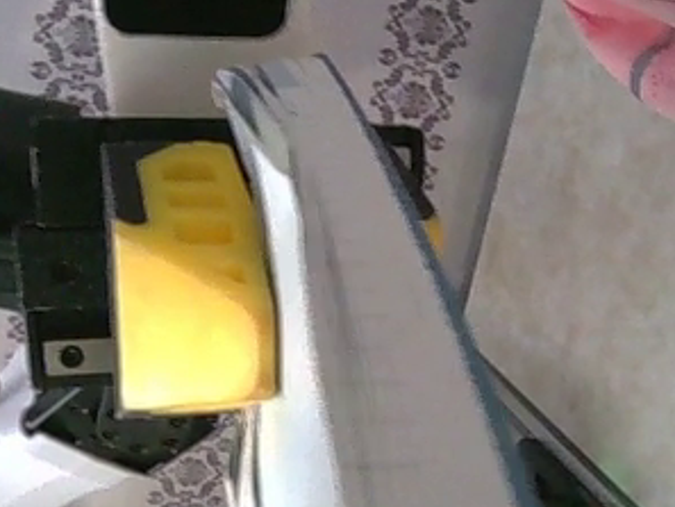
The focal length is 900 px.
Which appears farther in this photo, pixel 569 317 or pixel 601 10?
pixel 569 317

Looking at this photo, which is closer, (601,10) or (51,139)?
(51,139)

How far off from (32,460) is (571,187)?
1.337 ft

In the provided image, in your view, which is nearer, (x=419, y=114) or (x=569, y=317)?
(x=569, y=317)

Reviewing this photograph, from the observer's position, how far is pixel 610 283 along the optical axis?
0.551 m

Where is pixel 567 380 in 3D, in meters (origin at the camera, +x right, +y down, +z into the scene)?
(0.150, 0.083, 0.581)

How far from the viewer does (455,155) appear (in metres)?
0.780

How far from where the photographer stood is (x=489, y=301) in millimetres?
722

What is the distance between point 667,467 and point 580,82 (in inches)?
11.10

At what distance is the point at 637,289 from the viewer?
52.3 cm

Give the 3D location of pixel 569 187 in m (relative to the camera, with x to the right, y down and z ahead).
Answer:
(0.158, -0.044, 0.624)

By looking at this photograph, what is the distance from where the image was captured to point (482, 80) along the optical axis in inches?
30.27

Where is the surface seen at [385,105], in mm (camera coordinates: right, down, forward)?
(39, -120, 762)

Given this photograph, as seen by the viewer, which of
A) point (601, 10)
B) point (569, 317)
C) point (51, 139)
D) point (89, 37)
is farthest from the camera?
point (89, 37)

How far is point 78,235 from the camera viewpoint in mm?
204

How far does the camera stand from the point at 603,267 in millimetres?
563

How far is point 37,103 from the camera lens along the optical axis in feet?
0.928

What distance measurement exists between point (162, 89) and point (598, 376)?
0.406m

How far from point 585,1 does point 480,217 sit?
1.147 ft

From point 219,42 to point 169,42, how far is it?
11 millimetres

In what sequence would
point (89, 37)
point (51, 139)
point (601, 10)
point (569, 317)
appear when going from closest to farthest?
1. point (51, 139)
2. point (601, 10)
3. point (569, 317)
4. point (89, 37)

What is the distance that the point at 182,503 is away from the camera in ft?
2.420

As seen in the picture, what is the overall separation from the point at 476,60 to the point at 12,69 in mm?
368
